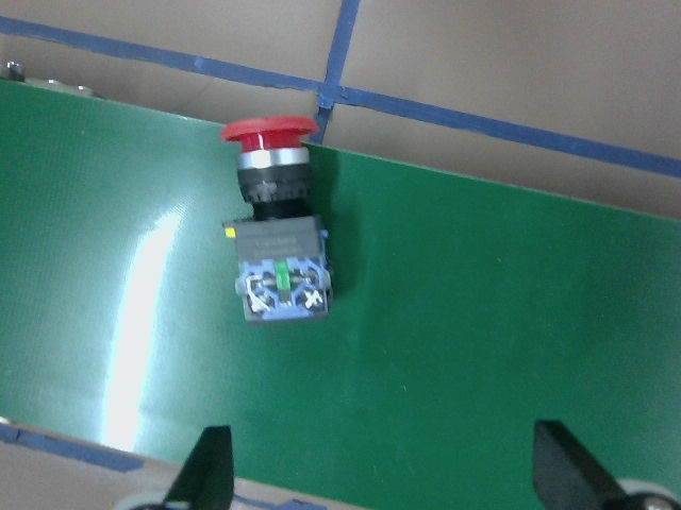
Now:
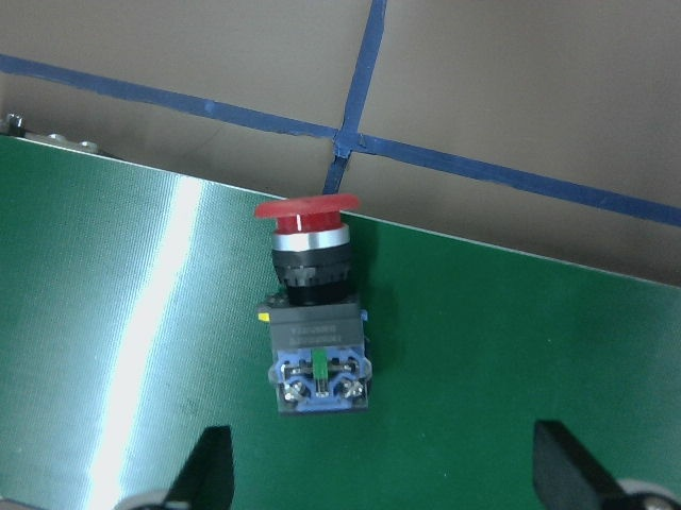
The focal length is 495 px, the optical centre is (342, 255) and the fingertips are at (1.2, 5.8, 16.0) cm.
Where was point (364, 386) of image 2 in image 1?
[324, 296]
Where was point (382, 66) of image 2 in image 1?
[363, 21]
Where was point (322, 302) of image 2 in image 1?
[284, 216]
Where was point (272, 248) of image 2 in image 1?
[238, 168]
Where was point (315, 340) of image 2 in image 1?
[277, 252]
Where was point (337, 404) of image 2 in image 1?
[300, 312]
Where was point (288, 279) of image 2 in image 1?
[252, 196]
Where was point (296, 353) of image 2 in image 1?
[260, 265]
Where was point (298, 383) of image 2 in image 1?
[263, 293]
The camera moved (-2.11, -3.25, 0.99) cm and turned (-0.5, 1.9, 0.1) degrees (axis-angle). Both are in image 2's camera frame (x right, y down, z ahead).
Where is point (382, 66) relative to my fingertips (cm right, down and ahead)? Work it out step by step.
In image 1: (363, 21)
Lens distortion: small
With the camera's turn undone = (363, 21) rotated by (0.5, -1.9, -0.1) degrees = (346, 16)
Shift in y = 16 - 66 = -50 px
Pixels from centre = 16 - 255 = -239 px
Depth = (focal length * move down - pixels from centre * move ahead) / shift = (495 * (-3.25) - (-239) * 0.99) / (-50) = (-1608.75 - (-236.61)) / (-50) = -1372.14 / (-50) = 27.4 cm
Right of the camera = (x - centre x) * depth / focal length = (382 - 342) * 27.4 / 495 = 2.2 cm
Down from the camera = (y - centre y) * depth / focal length = (66 - 255) * 27.4 / 495 = -10.5 cm
From the fingertips = (right, down, depth) - fingertips = (2.2, -10.5, 27.4) - (1.2, 5.8, 16.0) = (1.0, -16.3, 11.4) cm
Would closing now pinch that exact spot? no
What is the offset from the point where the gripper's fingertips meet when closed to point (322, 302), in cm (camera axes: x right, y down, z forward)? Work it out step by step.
In image 1: (284, 216)
Lens distortion: small
With the camera's turn undone = (284, 216) rotated by (0.5, -1.9, -0.1) degrees = (267, 212)
Shift in y = 212 - 302 = -90 px
Pixels from centre = 212 - 255 = -43 px
Depth = (focal length * move down - pixels from centre * move ahead) / shift = (495 * (-3.25) - (-43) * 0.99) / (-90) = (-1608.75 - (-42.57)) / (-90) = -1566.18 / (-90) = 17.4 cm
Right of the camera = (x - centre x) * depth / focal length = (322 - 342) * 17.4 / 495 = -0.7 cm
Down from the camera = (y - centre y) * depth / focal length = (302 - 255) * 17.4 / 495 = 1.7 cm
From the fingertips = (right, down, depth) - fingertips = (-0.7, 1.7, 17.4) - (1.2, 5.8, 16.0) = (-1.9, -4.1, 1.4) cm
Would closing now pinch that exact spot? no
